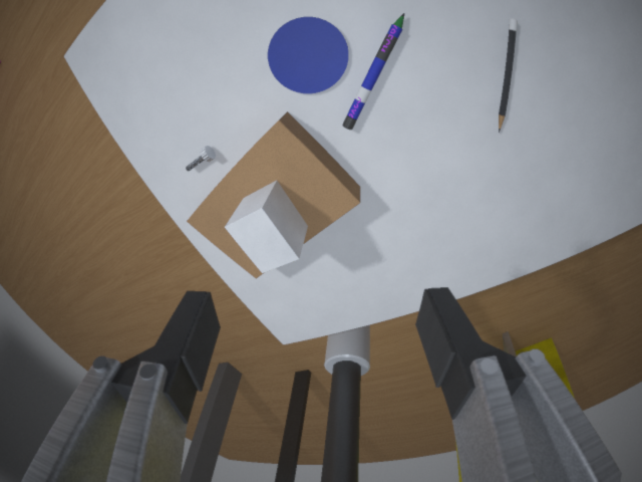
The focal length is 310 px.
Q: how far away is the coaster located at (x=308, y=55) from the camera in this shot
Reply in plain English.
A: Looking through the camera, the coaster located at (x=308, y=55) is about 27.8 centimetres away.
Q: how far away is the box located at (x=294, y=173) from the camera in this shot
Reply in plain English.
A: Looking through the camera, the box located at (x=294, y=173) is about 31.9 centimetres away.
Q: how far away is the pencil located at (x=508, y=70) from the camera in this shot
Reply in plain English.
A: Looking through the camera, the pencil located at (x=508, y=70) is about 25.1 centimetres away.
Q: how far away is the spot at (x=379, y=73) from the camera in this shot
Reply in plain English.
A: Looking through the camera, the spot at (x=379, y=73) is about 27.7 centimetres away.
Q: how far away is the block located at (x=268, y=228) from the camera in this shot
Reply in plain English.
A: Looking through the camera, the block located at (x=268, y=228) is about 28.9 centimetres away.
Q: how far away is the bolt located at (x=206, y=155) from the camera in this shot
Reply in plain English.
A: Looking through the camera, the bolt located at (x=206, y=155) is about 34.1 centimetres away.
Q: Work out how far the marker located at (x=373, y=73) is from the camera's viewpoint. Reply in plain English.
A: The depth of the marker located at (x=373, y=73) is 27.6 centimetres.
